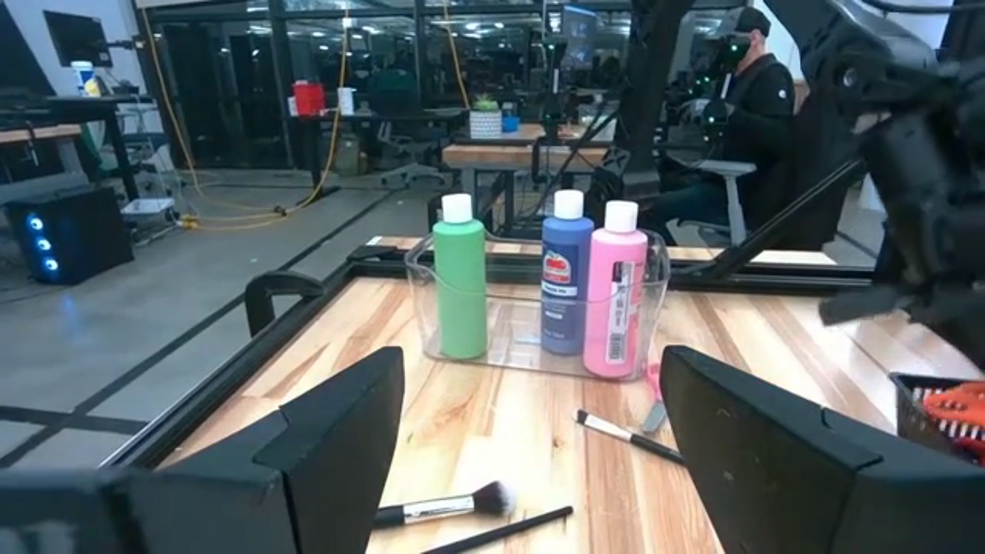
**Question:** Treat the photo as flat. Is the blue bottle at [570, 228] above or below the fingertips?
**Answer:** above

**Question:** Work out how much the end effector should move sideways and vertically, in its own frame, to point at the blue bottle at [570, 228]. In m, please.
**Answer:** right by 0.056 m and down by 0.054 m

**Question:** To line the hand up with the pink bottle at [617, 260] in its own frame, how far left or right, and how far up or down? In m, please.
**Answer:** right by 0.095 m and down by 0.076 m

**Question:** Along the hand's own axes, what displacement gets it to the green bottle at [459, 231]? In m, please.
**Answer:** left by 0.045 m, down by 0.058 m and forward by 0.350 m

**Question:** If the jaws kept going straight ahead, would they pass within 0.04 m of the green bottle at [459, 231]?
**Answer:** nope

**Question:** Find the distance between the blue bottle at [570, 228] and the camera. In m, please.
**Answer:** roughly 0.456 m

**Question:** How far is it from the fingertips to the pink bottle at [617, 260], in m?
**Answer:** roughly 0.342 m

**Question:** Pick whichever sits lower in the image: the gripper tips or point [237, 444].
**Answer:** point [237, 444]

